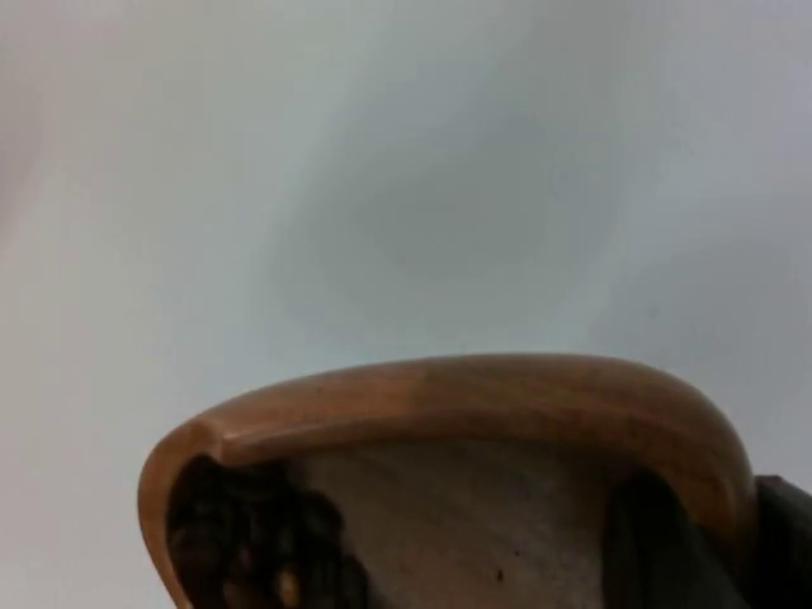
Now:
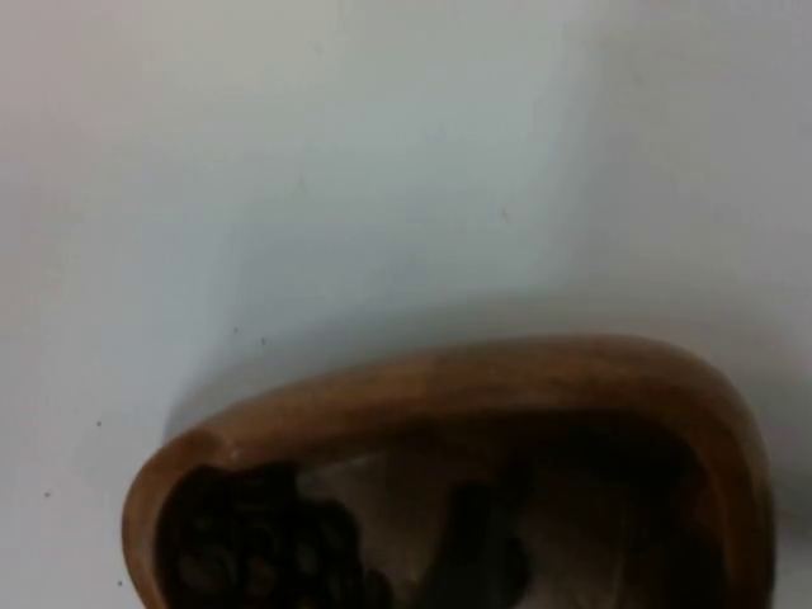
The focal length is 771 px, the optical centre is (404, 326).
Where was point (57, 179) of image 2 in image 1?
[314, 322]
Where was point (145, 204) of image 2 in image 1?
[357, 344]
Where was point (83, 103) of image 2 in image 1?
[336, 286]
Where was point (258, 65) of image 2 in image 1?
[432, 288]
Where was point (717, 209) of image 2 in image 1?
hidden
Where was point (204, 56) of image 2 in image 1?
[405, 277]
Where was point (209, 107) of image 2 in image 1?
[402, 303]
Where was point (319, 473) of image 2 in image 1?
moved
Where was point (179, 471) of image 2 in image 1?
moved
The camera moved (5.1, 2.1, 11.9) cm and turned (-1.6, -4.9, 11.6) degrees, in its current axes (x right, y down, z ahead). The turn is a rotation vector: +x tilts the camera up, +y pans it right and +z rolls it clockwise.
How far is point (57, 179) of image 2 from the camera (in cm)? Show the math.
Same point in image 1: (314, 322)
Lens distortion: small
With the camera's turn undone = (314, 322) rotated by (1.6, 4.9, -11.6) degrees = (379, 312)
Shift in x = 379 - 57 = 322 px
Pixels from centre = 379 - 404 = -25 px
Depth = (focal length * move right - pixels from centre * move ahead) / shift = (771 * 5.1 - (-25) * 11.9) / 322 = (3932.1 - (-297.5)) / 322 = 4229.6 / 322 = 13.1 cm
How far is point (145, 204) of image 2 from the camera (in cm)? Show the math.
Same point in image 1: (357, 344)
Lens distortion: small
With the camera's turn undone = (357, 344) rotated by (1.6, 4.9, -11.6) degrees = (425, 325)
Shift in x = 425 - 145 = 280 px
Pixels from centre = 425 - 404 = 21 px
Depth = (focal length * move right - pixels from centre * move ahead) / shift = (771 * 5.1 - 21 * 11.9) / 280 = (3932.1 - 249.9) / 280 = 3682.2 / 280 = 13.2 cm
